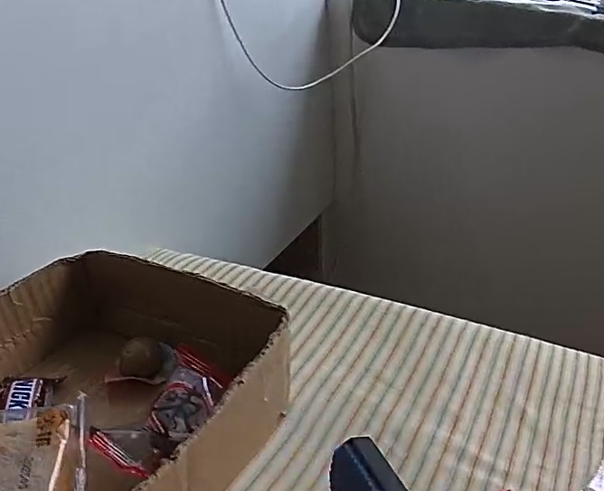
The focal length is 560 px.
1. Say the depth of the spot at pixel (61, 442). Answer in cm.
about 20.4 cm
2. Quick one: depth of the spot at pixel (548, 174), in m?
about 0.693 m
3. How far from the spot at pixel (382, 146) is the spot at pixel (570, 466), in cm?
about 59.1 cm
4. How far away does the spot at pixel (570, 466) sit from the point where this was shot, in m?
about 0.266 m
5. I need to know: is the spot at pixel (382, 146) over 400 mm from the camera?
yes
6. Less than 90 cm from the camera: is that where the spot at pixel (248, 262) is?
yes
